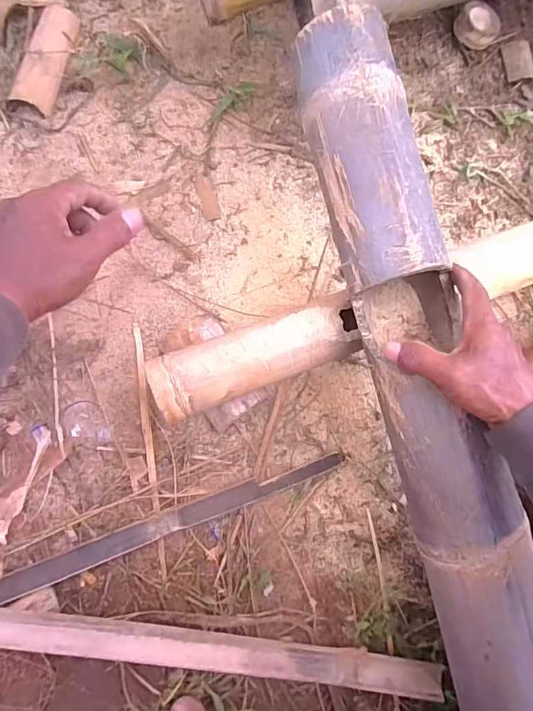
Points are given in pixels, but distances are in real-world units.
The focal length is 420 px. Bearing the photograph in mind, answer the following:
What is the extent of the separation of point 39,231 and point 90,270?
0.041 m

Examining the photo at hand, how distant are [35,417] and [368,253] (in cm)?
44.1

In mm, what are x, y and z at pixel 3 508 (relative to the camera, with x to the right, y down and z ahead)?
(-314, 182, 501)

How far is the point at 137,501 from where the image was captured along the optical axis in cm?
50.5

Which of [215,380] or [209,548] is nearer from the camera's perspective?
[215,380]

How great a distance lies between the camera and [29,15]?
2.168ft

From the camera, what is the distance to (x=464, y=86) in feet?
2.113

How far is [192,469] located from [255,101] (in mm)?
541

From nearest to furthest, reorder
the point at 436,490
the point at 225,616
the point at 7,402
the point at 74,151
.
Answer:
the point at 436,490
the point at 225,616
the point at 7,402
the point at 74,151

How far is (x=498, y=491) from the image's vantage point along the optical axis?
367mm

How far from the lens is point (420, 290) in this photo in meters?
0.437

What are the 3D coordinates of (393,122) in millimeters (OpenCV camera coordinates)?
(113, -206, 375)

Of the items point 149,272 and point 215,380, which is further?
point 149,272

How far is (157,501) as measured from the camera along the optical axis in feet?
1.661

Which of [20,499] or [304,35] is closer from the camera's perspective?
[304,35]

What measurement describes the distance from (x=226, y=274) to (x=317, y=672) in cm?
47.8

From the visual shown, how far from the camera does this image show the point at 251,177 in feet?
1.999

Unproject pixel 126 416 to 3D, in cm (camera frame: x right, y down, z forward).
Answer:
(-17.5, 7.7, 52.8)

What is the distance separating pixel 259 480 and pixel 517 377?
310 millimetres

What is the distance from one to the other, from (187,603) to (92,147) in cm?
62.3

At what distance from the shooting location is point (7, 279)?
0.909 feet

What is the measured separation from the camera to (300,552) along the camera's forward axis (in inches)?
19.59

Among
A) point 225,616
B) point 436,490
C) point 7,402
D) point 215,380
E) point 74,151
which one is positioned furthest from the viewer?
point 74,151
